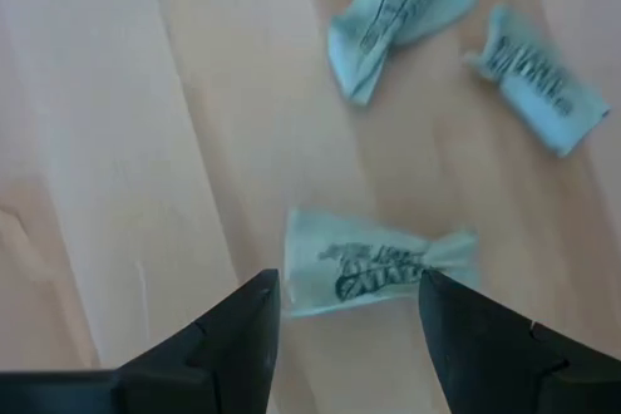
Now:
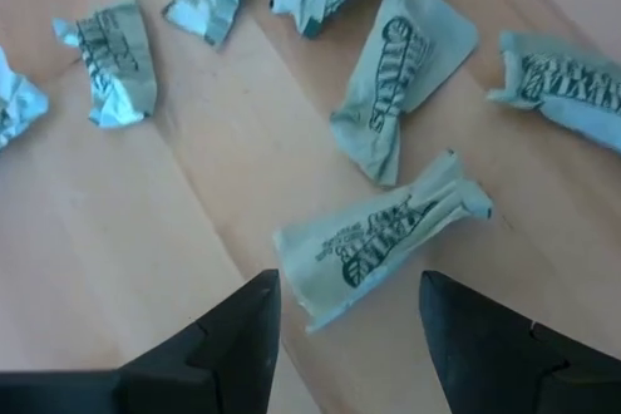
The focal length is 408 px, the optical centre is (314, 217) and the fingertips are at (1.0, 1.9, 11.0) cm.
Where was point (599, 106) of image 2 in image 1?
[543, 96]
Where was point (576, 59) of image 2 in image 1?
[540, 53]
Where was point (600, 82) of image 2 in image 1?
[551, 77]
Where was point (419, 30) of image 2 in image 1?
out of view
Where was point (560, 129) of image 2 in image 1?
[508, 107]
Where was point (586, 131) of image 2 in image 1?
[527, 114]
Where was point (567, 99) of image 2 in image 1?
[524, 82]
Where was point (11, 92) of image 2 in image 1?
out of view
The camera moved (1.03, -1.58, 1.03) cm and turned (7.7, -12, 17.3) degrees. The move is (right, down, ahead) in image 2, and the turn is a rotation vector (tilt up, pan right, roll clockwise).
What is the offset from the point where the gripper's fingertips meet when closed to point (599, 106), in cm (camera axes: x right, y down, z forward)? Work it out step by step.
Same point in image 1: (543, 96)
Lens distortion: small
Without the rotation = (543, 96) rotated by (-7.7, 12, -17.3) degrees = (611, 59)
Disparity in y = 59 - 106 = -47 px
Pixels from centre = 59 - 217 = -158 px
Depth = (focal length · move down - pixels from centre · move ahead) / disparity = (408 · (-1.58) - (-158) · 1.03) / (-47) = (-644.64 - (-162.74)) / (-47) = -481.9 / (-47) = 10.3 cm
Right of the camera = (x - centre x) · depth / focal length = (599 - 314) · 10.3 / 408 = 7.2 cm
Down from the camera = (y - centre y) · depth / focal length = (106 - 217) · 10.3 / 408 = -2.8 cm
From the fingertips = (right, down, depth) - fingertips = (7.2, -2.8, 10.3) - (1.0, 1.9, 11.0) = (6.2, -4.7, -0.7) cm
Is that point where the fingertips would close? no
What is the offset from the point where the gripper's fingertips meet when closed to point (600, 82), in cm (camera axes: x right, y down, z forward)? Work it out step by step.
Same point in image 1: (551, 77)
Lens distortion: small
Without the rotation = (551, 77) rotated by (-7.7, 12, -17.3) degrees = (612, 38)
Disparity in y = 38 - 82 = -44 px
Pixels from centre = 38 - 217 = -179 px
Depth = (focal length · move down - pixels from centre · move ahead) / disparity = (408 · (-1.58) - (-179) · 1.03) / (-44) = (-644.64 - (-184.37)) / (-44) = -460.27 / (-44) = 10.5 cm
Right of the camera = (x - centre x) · depth / focal length = (600 - 314) · 10.5 / 408 = 7.4 cm
Down from the camera = (y - centre y) · depth / focal length = (82 - 217) · 10.5 / 408 = -3.5 cm
From the fingertips = (right, down, depth) - fingertips = (7.4, -3.5, 10.5) - (1.0, 1.9, 11.0) = (6.4, -5.4, -0.5) cm
Is that point where the fingertips would close? no
